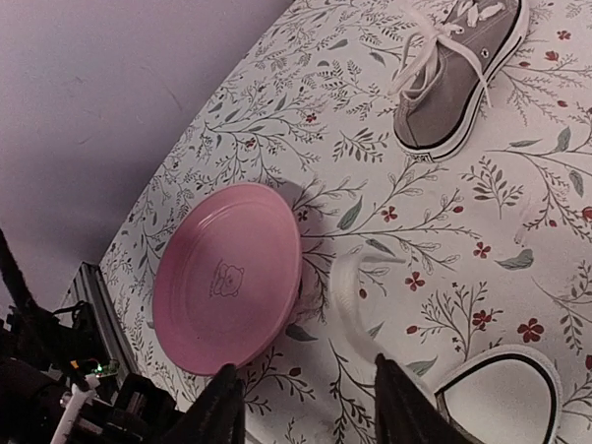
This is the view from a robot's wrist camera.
From which side should air be blown at the shoe at pixel (439, 89) to move it away from the photo's middle, right or left? left
When the gripper slides sideways to push the shoe at pixel (439, 89), which side of the gripper trails, right or left, from the camera's view? left
